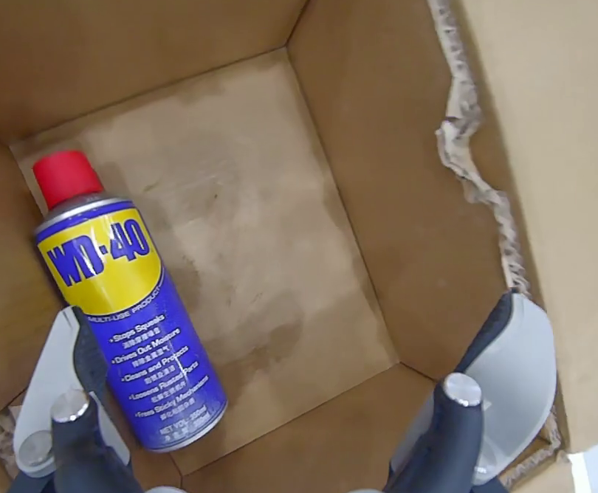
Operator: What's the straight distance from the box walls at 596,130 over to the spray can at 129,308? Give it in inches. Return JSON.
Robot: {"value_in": 9.9}
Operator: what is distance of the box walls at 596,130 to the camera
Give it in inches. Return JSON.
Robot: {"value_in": 6.3}
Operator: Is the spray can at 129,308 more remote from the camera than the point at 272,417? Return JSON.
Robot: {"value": false}
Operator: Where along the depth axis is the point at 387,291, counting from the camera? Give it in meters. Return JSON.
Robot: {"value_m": 0.297}
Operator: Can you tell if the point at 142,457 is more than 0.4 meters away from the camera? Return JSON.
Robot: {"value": false}
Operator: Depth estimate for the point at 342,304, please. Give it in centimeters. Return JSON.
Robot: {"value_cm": 31.0}
